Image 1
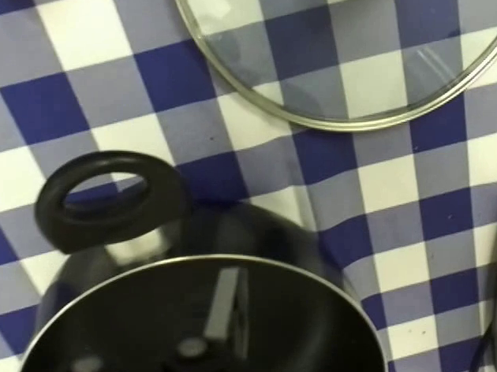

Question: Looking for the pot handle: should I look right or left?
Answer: left

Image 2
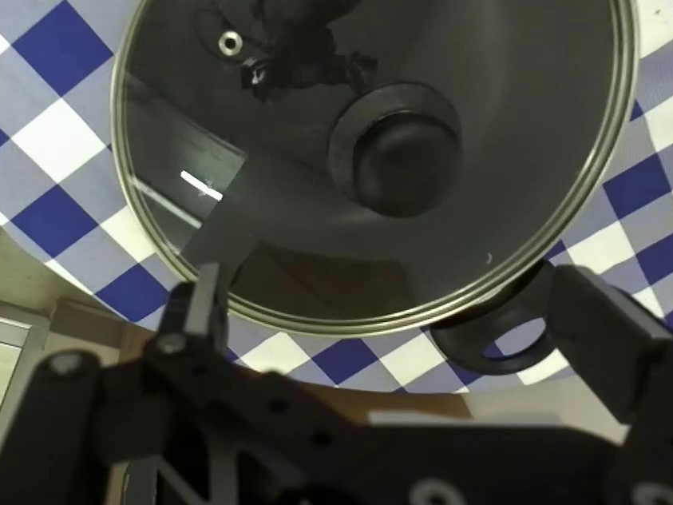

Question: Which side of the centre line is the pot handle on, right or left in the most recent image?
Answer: right

